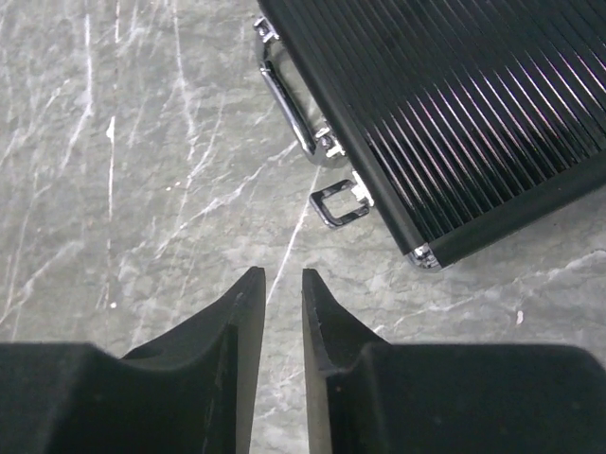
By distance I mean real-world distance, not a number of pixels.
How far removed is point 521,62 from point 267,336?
0.238 metres

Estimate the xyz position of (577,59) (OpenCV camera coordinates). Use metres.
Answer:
(0.123, -0.075, 0.184)

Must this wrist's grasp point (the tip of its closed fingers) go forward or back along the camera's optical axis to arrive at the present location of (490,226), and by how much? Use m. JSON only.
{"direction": "forward", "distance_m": 0.045}

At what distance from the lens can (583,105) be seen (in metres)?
0.182

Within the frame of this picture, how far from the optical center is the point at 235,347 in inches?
3.14

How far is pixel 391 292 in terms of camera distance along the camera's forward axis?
0.909ft

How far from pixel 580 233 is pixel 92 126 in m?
0.407

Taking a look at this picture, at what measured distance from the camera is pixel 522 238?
9.73 inches

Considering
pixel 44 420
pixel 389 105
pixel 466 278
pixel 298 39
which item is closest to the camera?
pixel 44 420

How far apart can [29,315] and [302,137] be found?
347mm

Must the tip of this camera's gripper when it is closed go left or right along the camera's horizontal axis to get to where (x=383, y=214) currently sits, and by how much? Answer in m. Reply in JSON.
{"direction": "right", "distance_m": 0.050}

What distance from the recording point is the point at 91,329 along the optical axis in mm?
384

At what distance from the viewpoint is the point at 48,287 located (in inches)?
16.10

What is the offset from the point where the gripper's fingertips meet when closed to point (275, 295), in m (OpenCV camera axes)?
(-0.013, 0.034, 0.161)

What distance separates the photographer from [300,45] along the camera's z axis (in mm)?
234

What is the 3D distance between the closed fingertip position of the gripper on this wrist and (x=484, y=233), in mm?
106

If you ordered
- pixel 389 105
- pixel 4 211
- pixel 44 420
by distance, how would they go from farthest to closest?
pixel 4 211
pixel 389 105
pixel 44 420

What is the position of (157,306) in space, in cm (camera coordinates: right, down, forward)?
(-12.6, 6.9, 35.4)

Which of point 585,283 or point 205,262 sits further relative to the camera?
point 205,262

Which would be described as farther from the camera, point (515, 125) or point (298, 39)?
point (298, 39)

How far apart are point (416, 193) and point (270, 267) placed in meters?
0.141

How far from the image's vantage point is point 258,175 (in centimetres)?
31.9

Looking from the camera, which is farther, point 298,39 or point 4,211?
point 4,211

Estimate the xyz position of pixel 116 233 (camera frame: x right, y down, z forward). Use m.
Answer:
(-0.171, 0.006, 0.375)

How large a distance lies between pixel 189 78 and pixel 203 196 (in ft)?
0.335

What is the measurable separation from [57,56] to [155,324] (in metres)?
0.295

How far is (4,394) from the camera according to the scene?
3.1 cm
